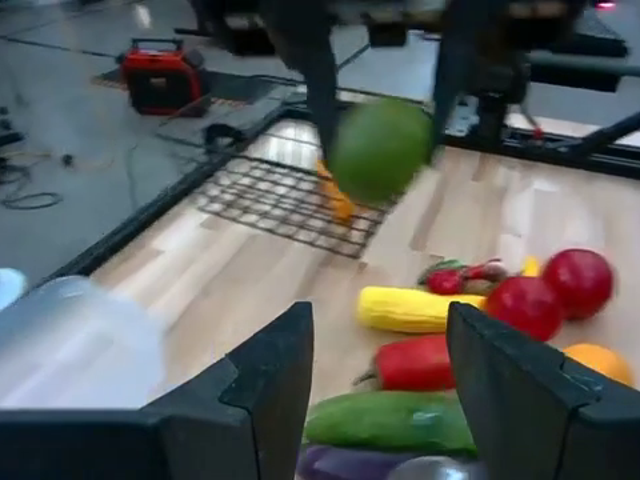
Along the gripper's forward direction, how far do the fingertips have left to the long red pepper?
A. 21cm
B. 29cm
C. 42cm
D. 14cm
A
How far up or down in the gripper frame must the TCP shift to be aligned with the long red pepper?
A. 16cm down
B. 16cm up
A
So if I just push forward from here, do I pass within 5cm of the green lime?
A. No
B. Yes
B
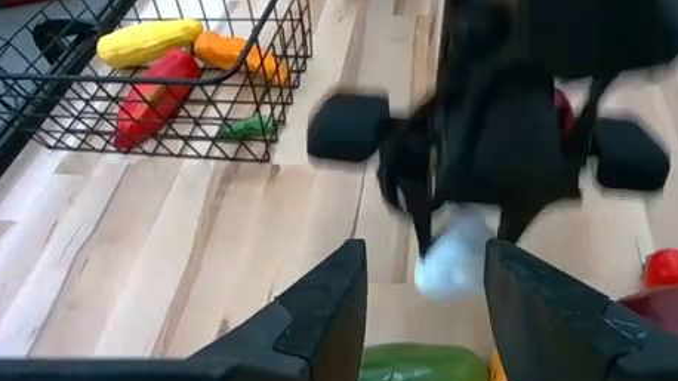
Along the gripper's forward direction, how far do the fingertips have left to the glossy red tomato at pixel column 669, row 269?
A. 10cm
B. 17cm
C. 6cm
B
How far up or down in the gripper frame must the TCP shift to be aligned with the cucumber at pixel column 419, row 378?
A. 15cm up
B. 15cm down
B
